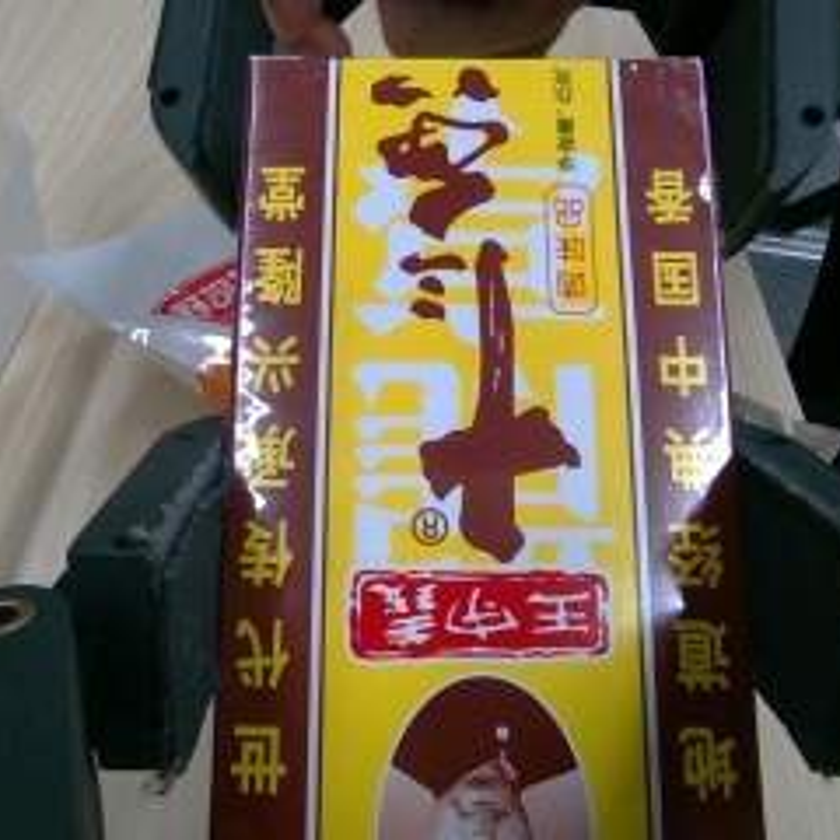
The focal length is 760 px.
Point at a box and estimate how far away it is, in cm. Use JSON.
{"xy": [488, 684], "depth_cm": 7.4}
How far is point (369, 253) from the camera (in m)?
0.083
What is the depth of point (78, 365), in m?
0.242
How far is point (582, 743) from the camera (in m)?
0.073
